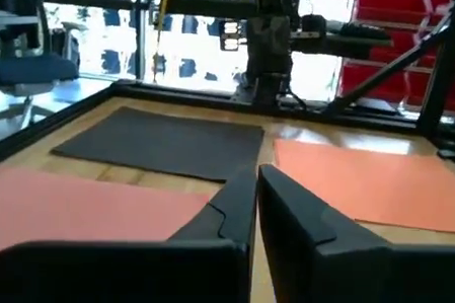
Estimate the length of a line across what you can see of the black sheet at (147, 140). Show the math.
Actual span ≈ 30.6 cm
Opposite edges: (83, 131), (257, 156)
Span in the image = sqrt((257 - 83)^2 + (156 - 131)^2) = 176 px
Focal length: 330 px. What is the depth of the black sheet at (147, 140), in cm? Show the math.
Depth = focal length * actual span / span in the image = 330 * 30.6 / 176 = 57.4 cm
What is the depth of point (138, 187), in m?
0.435
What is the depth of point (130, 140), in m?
0.561
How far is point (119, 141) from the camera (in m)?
0.552
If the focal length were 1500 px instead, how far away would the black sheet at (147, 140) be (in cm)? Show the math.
Depth = focal length * actual span / span in the image = 1500 * 30.6 / 176 = 260.8 cm
